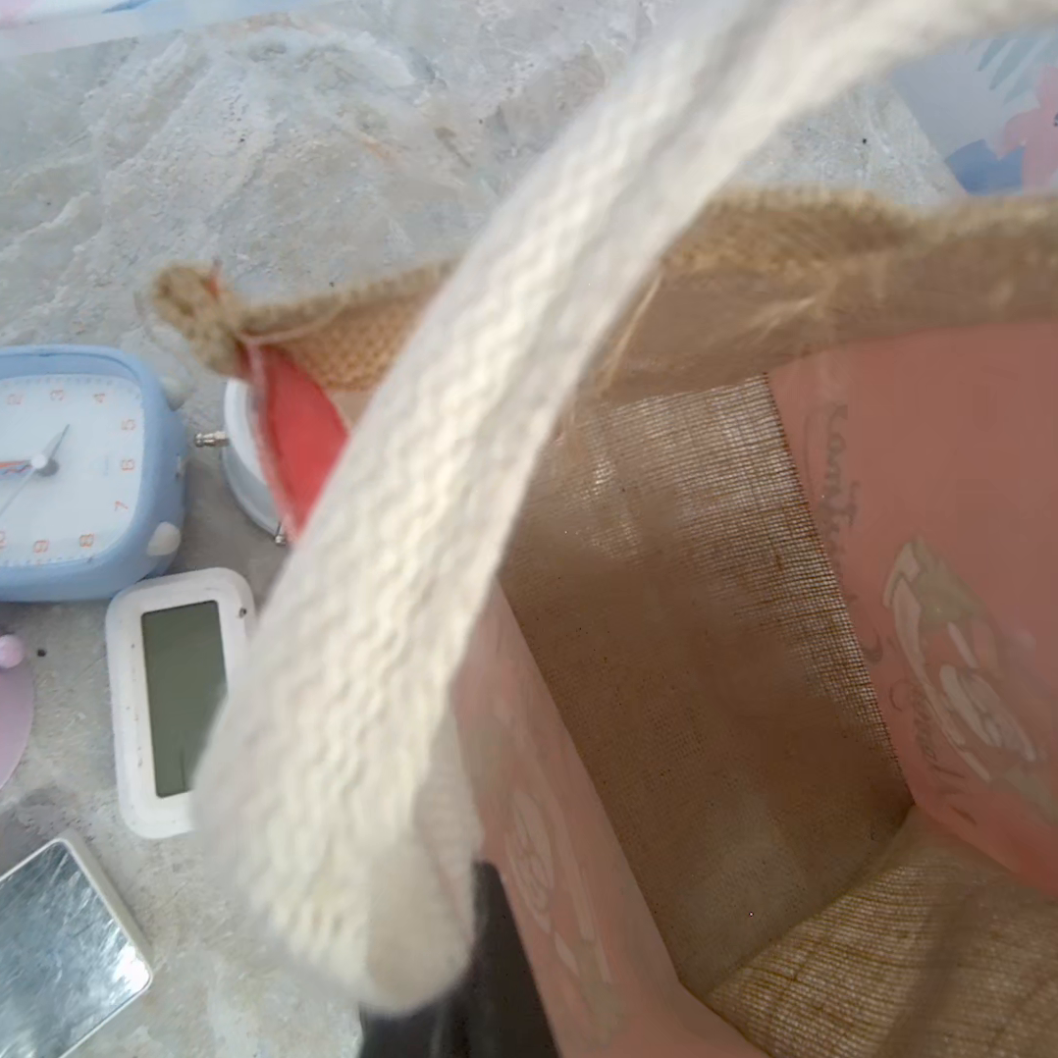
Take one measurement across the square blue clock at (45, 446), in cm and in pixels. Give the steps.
Real size ≈ 9.4 cm
Edge pixels: (37, 601), (51, 346)
Apparent size = √((51 - 37)² + (601 - 346)²) = 255 px
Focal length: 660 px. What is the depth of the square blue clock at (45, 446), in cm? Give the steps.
Distance = focal length × real size / apparent size = 660 × 9.4 / 255 = 24.3 cm
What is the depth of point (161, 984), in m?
0.25
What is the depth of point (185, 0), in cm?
38.0
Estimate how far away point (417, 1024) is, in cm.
6.5
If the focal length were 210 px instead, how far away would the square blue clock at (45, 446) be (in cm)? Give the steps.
Distance = focal length × real size / apparent size = 210 × 9.4 / 255 = 7.7 cm
